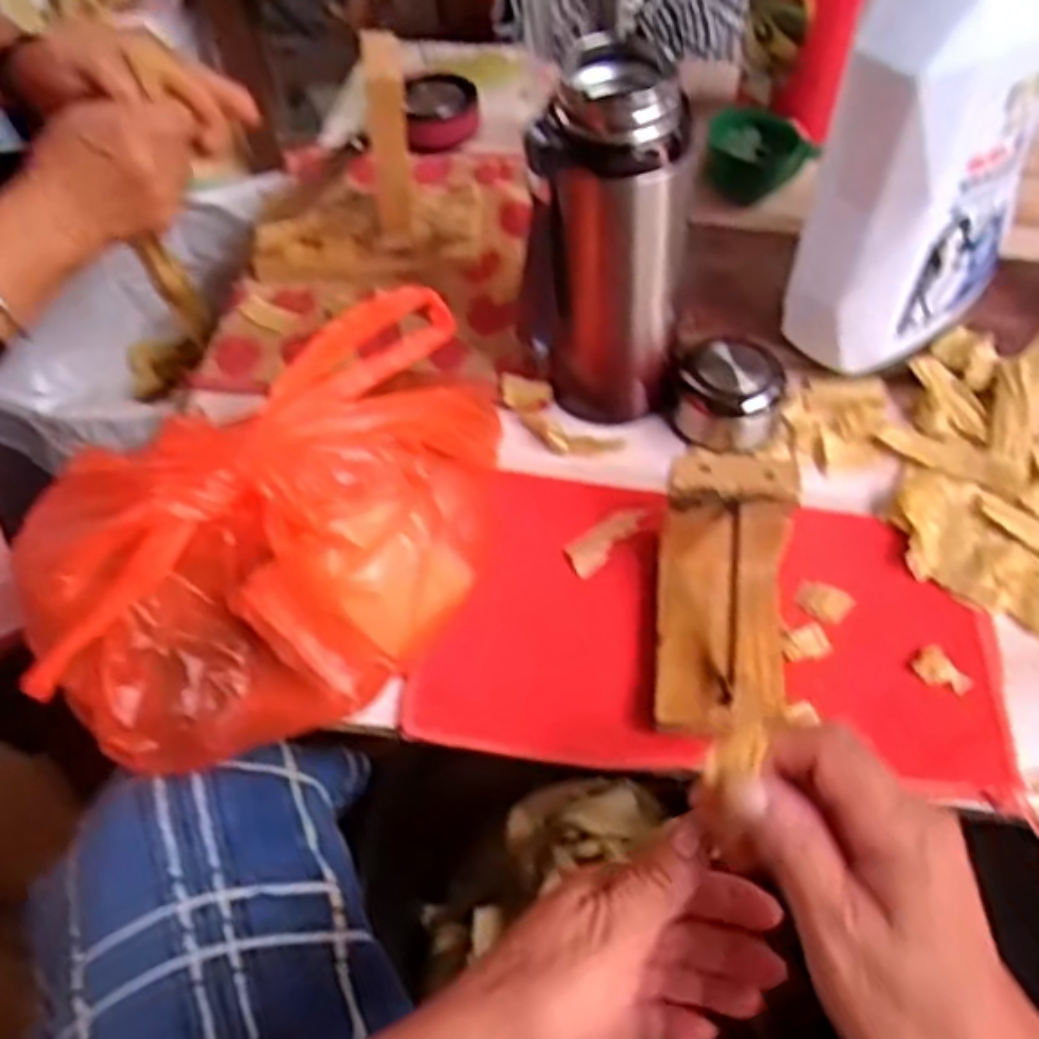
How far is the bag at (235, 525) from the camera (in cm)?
46.7
